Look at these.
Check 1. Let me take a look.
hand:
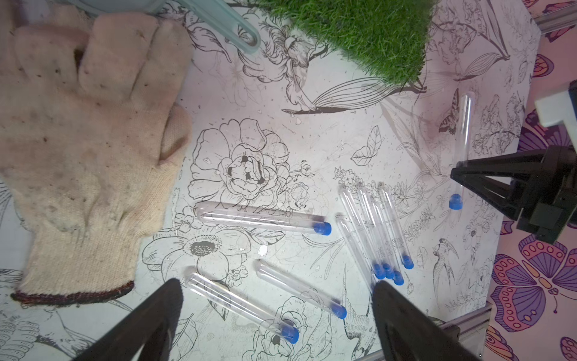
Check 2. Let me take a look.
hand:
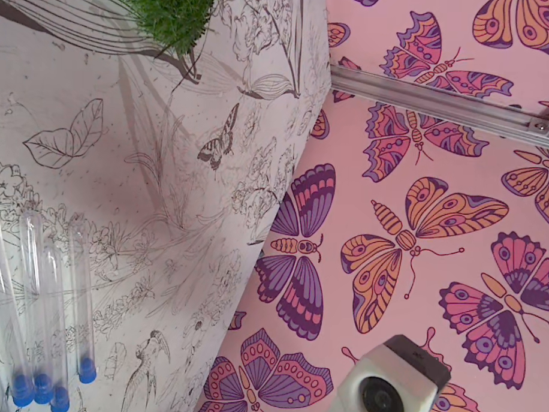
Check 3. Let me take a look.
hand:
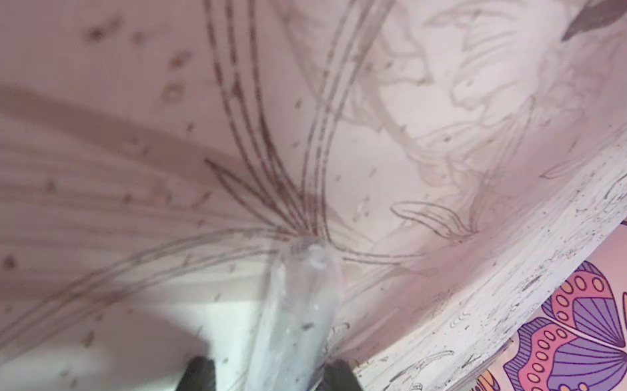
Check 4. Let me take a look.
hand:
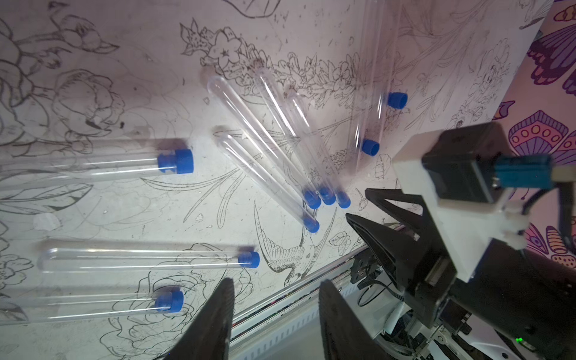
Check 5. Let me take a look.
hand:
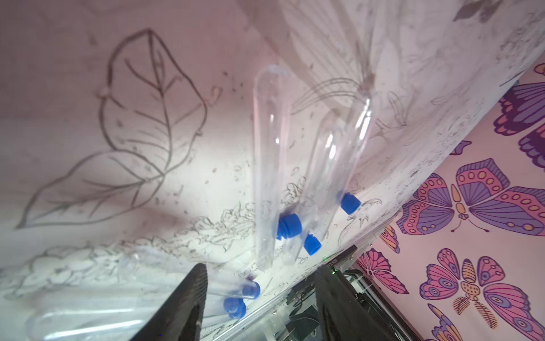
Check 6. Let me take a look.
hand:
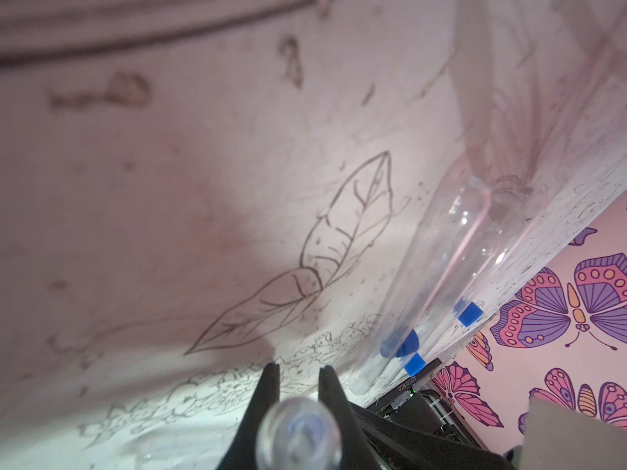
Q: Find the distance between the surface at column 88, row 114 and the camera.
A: 0.03 m
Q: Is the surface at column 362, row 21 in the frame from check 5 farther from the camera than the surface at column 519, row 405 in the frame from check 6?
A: No
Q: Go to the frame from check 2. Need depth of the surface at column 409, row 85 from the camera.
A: 0.83 m
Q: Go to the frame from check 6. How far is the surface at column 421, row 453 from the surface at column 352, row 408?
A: 0.09 m
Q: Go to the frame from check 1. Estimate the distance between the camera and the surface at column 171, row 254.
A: 0.19 m
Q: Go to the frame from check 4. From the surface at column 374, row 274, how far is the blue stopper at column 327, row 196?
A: 0.32 m
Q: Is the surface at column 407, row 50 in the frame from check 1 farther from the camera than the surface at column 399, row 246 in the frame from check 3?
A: Yes
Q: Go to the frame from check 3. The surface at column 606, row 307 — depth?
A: 0.51 m
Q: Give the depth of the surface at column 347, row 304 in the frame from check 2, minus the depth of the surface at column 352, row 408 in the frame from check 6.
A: 0.70 m
